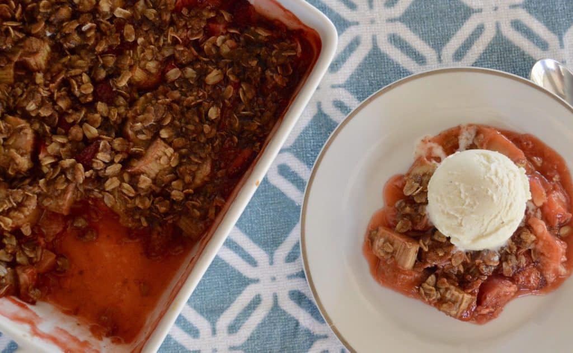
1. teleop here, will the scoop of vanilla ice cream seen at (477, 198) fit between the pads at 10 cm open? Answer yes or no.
Yes
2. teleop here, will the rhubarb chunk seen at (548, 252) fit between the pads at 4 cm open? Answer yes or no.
Yes
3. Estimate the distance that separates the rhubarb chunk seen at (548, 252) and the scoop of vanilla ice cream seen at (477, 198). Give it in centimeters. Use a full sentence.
The scoop of vanilla ice cream seen at (477, 198) lies at a distance from the rhubarb chunk seen at (548, 252) of about 5.2 cm.
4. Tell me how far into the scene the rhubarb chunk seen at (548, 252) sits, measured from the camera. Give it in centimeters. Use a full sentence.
The rhubarb chunk seen at (548, 252) sits 40.0 cm from the camera.
